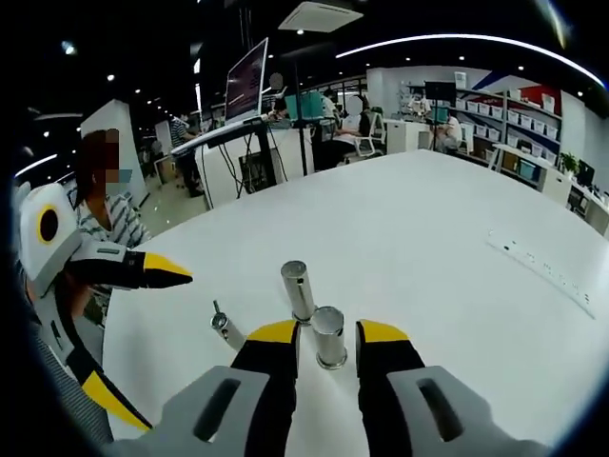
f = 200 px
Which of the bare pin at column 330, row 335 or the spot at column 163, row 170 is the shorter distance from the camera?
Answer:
The bare pin at column 330, row 335 is nearer the lens.
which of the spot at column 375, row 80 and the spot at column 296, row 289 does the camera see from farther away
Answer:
Farther: the spot at column 375, row 80
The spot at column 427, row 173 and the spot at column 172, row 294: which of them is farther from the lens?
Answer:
That's the spot at column 427, row 173.
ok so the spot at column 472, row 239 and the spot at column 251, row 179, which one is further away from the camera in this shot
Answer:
The spot at column 251, row 179, it's more distant.
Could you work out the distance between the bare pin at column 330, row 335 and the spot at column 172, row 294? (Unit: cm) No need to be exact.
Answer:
It comes to 22 centimetres.
